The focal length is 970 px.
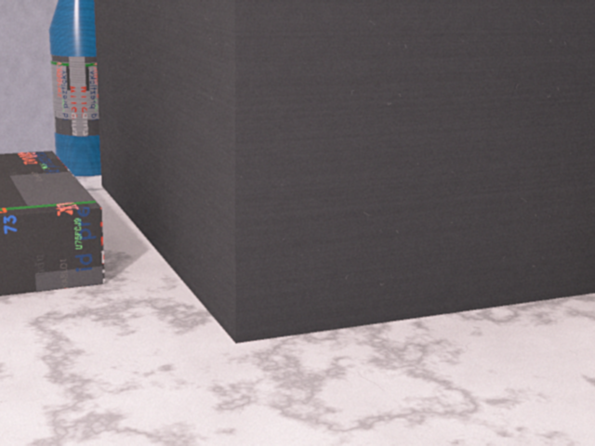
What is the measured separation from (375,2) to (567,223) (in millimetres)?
198

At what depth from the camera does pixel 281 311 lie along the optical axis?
1.813 feet

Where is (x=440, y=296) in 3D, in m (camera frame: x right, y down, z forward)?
(0.088, 0.045, 0.591)

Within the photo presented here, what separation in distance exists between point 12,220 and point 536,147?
1.075 ft

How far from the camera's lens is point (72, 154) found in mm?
934

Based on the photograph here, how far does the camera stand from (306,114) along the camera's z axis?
52.7cm

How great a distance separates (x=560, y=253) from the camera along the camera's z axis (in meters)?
0.617

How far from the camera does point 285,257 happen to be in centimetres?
54.5

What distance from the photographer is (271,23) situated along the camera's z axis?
0.506 meters

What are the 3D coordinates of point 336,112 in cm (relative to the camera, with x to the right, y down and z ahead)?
(2.1, -6.1, 53.3)

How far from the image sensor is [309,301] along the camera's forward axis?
558 millimetres

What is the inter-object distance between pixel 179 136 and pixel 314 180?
123 mm

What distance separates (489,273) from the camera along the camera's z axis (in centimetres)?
60.0

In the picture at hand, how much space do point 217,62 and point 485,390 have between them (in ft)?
0.747

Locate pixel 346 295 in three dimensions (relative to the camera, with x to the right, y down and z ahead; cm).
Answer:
(2.9, 4.3, 56.6)

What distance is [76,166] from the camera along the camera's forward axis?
93.7 centimetres
